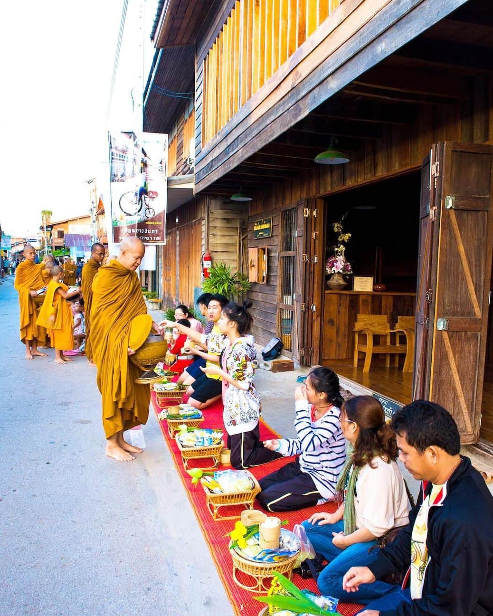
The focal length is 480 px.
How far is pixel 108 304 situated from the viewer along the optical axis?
4.32 metres

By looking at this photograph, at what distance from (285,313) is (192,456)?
15.0 feet

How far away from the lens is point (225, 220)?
35.3 feet

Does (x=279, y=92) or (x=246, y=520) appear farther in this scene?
(x=279, y=92)

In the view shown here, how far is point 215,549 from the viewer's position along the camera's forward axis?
2.95m

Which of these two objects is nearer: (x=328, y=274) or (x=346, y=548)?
(x=346, y=548)

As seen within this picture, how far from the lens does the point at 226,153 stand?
7.25m

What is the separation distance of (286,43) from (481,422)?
4.59 m

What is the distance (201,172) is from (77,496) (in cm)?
672

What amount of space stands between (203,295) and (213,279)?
4039mm

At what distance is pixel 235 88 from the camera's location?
7179 mm

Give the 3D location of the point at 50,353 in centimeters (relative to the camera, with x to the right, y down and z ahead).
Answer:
(-402, 92, 991)

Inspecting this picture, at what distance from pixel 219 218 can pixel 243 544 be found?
8760 mm

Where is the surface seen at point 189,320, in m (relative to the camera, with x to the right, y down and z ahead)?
(-0.79, 0.18, 6.74)

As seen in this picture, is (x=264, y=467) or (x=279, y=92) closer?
(x=264, y=467)

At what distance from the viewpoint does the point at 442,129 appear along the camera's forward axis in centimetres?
455

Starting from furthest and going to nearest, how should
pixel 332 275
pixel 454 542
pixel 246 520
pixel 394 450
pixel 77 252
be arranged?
pixel 77 252 → pixel 332 275 → pixel 246 520 → pixel 394 450 → pixel 454 542

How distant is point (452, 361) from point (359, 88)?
94.7 inches

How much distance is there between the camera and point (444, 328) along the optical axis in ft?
13.5

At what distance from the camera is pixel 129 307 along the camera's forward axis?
4.39 m

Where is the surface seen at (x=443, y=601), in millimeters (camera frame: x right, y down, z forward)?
(618, 922, 1513)

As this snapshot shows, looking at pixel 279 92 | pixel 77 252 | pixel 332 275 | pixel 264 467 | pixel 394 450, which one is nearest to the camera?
pixel 394 450

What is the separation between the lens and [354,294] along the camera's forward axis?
8476 millimetres
